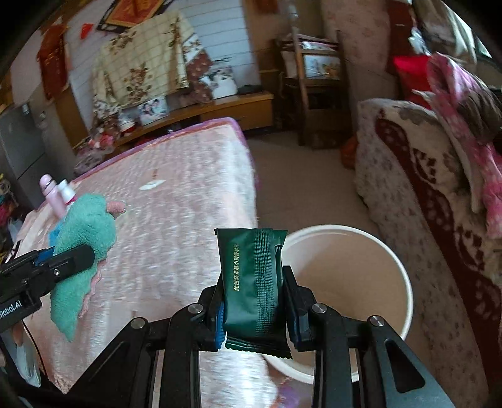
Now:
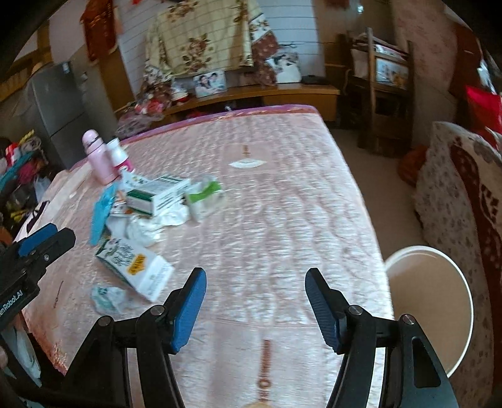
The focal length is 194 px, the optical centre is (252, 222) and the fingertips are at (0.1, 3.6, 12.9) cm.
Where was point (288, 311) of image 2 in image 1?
[147, 289]
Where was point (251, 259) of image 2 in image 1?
[134, 256]
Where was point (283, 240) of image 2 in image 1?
[157, 239]
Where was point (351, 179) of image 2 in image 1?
[231, 179]
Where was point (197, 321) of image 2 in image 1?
[100, 302]
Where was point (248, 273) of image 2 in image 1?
[131, 266]
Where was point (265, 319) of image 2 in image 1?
[134, 296]
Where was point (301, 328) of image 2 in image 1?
[153, 300]
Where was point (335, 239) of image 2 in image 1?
[193, 232]
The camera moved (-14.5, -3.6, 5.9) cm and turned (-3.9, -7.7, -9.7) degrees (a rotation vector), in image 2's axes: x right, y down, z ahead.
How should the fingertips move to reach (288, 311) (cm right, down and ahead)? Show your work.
Same point in image 1: (147, 289)
Lens distortion: too large to triangulate
Estimated depth: about 16.7 cm
Right of the camera: about 3.3 cm
Down from the camera: about 8.4 cm
Offset = (right, down, depth) - fingertips = (3.3, 8.4, 16.7) - (0.1, 3.6, 12.9) = (3.2, 4.8, 3.8) cm
Between the fingers? no
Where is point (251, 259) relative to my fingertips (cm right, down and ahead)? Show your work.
Same point in image 1: (134, 256)
Lens distortion: too large to triangulate
Estimated depth: about 21.3 cm
Right of the camera = (x - centre x) * depth / focal length = (251 - 252) * 21.3 / 194 = -0.1 cm
Down from the camera = (y - centre y) * depth / focal length = (259 - 222) * 21.3 / 194 = 4.1 cm
Offset = (right, down, depth) - fingertips = (-0.1, 4.1, 21.3) - (0.1, 3.6, 12.9) = (-0.2, 0.5, 8.4) cm
Between the fingers? no
